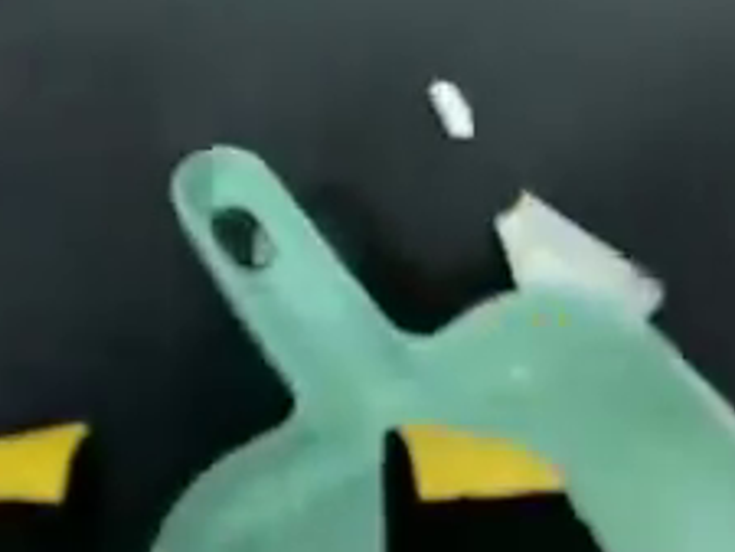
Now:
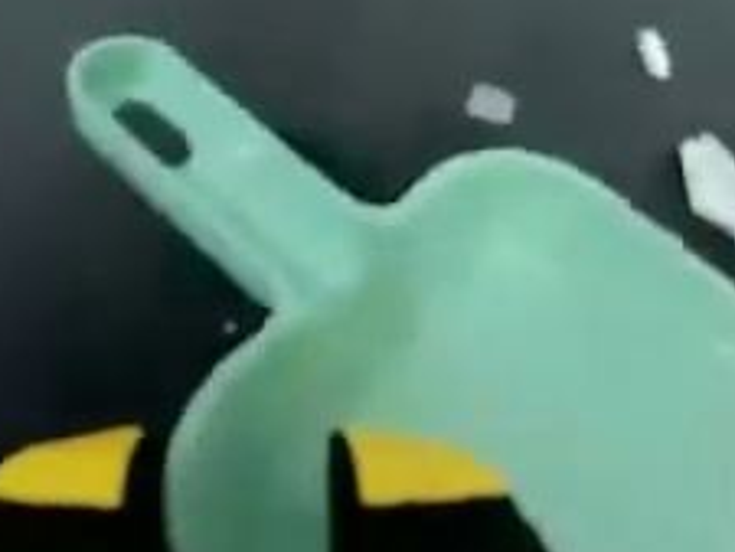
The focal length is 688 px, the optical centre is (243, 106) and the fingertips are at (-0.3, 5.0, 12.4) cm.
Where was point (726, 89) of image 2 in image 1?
[547, 102]
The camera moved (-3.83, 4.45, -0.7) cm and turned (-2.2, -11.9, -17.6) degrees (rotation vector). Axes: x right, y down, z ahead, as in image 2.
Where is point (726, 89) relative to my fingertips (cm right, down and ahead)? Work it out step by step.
In image 1: (547, 102)
Lens distortion: too large to triangulate
Depth ≈ 23.8 cm
Right of the camera ≈ 20.4 cm
Down from the camera ≈ -0.7 cm
From the fingertips = (right, down, depth) − fingertips = (20.4, -0.7, 23.8) − (-0.3, 5.0, 12.4) = (20.7, -5.7, 11.4) cm
Would the fingertips close on that exact spot? no
